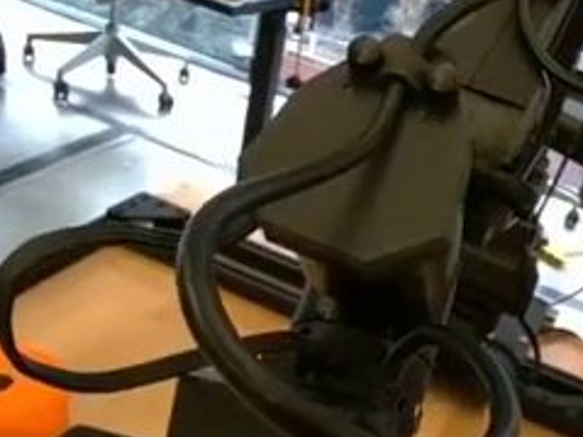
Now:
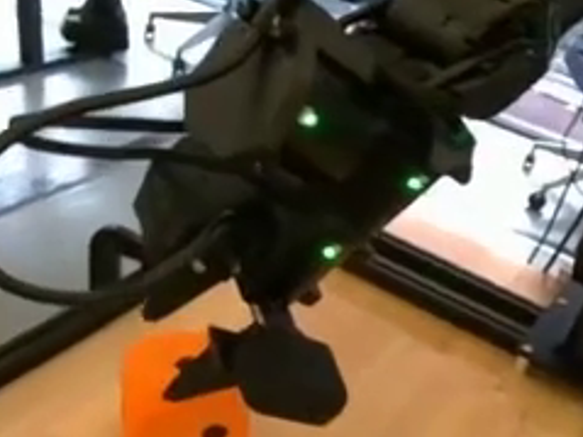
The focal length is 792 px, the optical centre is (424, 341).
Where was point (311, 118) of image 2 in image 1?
moved
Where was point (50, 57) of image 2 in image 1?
out of view
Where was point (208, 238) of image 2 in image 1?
moved
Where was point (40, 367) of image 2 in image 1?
out of view
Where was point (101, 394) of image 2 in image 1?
out of view
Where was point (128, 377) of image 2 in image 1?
out of view
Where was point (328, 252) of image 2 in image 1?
moved
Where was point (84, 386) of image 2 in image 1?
out of view
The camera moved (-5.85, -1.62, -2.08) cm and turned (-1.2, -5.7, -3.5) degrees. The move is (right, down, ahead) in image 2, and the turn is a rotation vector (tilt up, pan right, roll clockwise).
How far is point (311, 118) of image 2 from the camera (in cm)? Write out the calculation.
In image 1: it moved, so can't triangulate
Depth by eye ≈ 33.8 cm
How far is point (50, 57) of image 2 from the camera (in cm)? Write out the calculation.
In image 1: out of view, so can't triangulate
Depth by eye ≈ 324.6 cm
